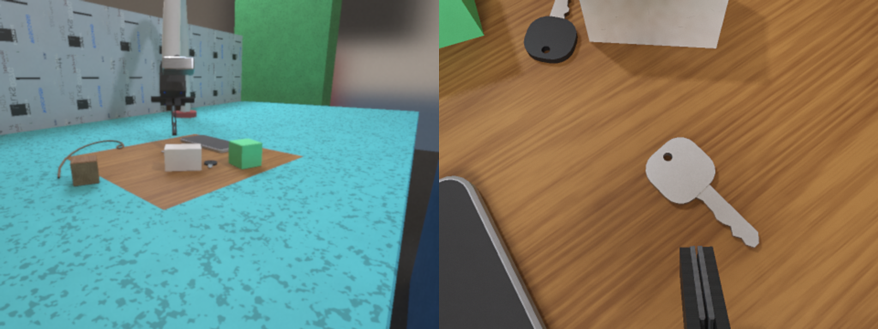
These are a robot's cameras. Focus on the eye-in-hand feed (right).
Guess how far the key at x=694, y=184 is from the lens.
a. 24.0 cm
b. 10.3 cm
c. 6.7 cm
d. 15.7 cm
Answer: d
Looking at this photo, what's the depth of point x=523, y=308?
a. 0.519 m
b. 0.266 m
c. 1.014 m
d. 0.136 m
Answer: d
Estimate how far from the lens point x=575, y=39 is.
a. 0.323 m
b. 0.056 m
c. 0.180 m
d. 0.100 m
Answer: c
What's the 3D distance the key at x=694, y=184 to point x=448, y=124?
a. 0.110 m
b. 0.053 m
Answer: a
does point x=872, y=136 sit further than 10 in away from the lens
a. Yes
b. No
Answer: b
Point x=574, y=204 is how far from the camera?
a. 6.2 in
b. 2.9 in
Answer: a
